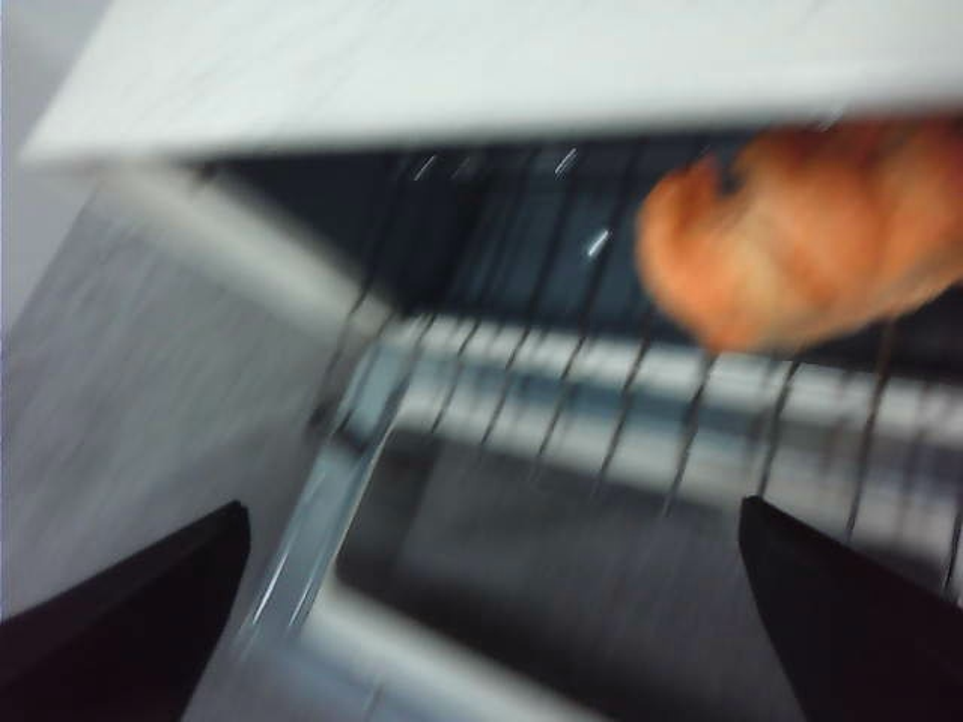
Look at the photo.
Robot, how far are your fingertips from the golden-orange bread?
=> 9.9 cm, roughly.
